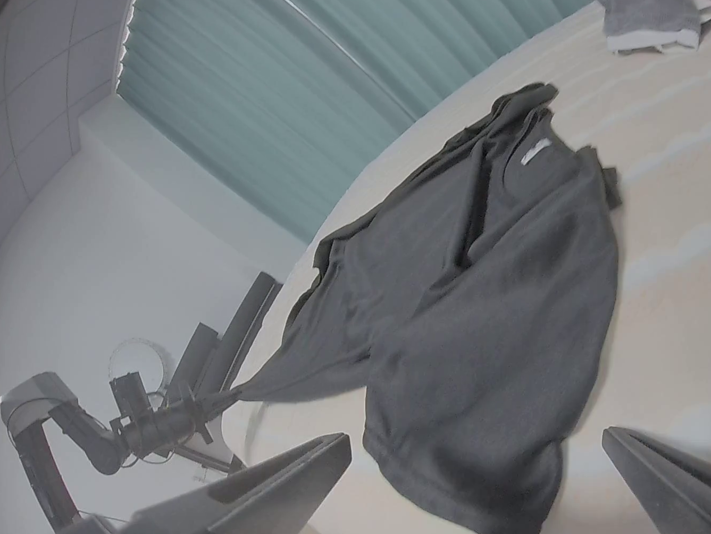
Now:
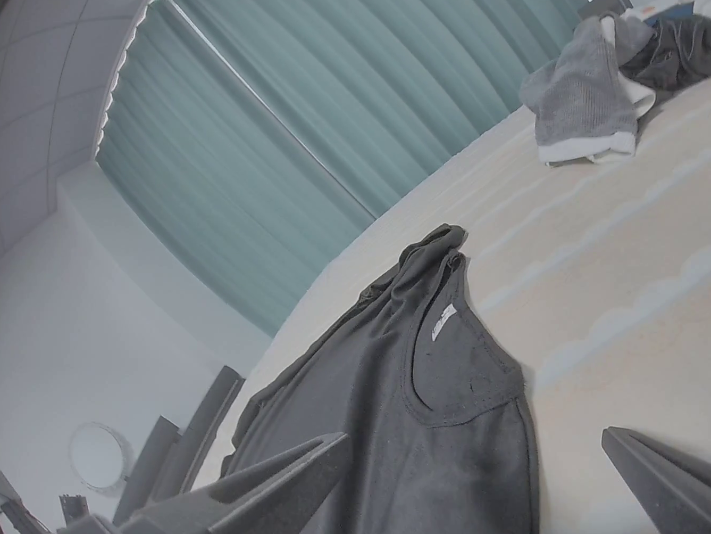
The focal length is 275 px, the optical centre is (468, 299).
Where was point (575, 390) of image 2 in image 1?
[660, 174]
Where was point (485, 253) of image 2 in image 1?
[565, 111]
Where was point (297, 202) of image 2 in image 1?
[332, 105]
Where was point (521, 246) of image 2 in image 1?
[598, 104]
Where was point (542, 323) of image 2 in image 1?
[626, 144]
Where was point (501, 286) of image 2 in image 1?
[583, 128]
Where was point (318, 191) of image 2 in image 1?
[355, 93]
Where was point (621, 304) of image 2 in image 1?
[690, 129]
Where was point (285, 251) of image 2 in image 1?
[320, 155]
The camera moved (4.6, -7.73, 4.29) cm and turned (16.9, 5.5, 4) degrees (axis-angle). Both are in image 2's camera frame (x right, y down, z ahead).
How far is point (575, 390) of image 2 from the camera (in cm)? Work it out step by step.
In image 1: (660, 174)
Lens distortion: too large to triangulate
Depth ≈ 11.5 cm
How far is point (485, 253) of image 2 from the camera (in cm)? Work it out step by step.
In image 1: (565, 111)
Lens distortion: too large to triangulate
Depth ≈ 26.0 cm
